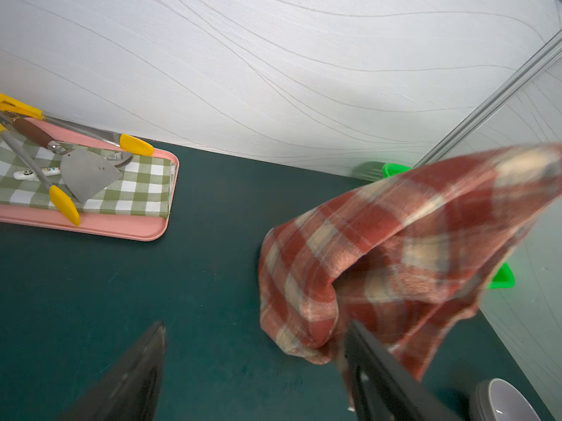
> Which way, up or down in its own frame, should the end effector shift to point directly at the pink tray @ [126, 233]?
down
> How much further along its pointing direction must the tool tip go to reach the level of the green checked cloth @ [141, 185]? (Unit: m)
0.365 m
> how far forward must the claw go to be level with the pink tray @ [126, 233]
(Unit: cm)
27.7 cm
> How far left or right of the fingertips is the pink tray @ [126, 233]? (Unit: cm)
22.3 cm left
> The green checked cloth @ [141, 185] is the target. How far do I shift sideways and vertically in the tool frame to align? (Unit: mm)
225 mm left, then 87 mm down
